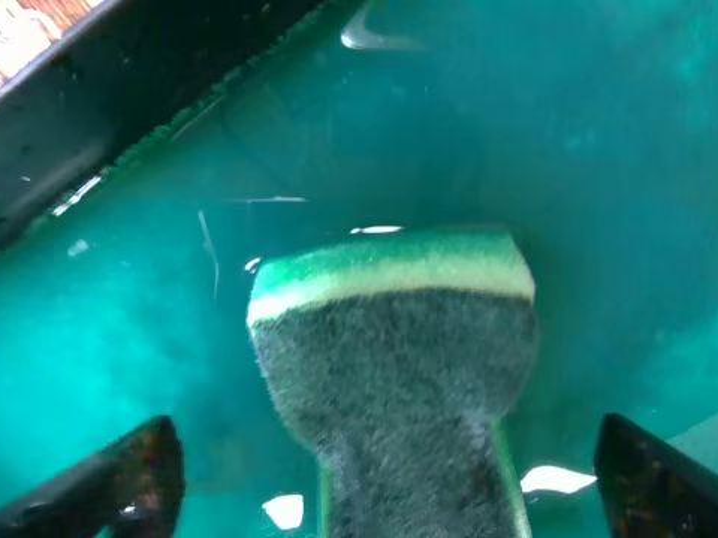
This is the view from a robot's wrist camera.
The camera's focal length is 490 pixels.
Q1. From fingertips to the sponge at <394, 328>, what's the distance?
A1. 0.027 m

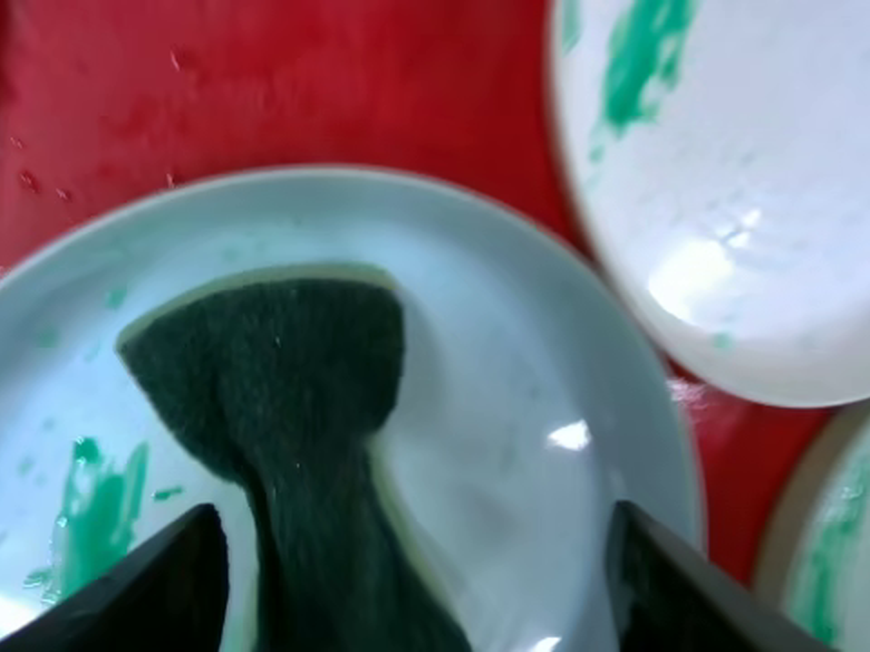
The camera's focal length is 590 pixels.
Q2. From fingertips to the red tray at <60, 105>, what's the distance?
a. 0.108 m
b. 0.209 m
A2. a

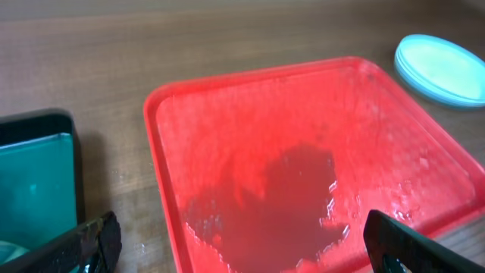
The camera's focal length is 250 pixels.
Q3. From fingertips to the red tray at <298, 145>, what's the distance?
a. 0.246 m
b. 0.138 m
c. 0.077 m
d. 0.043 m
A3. a

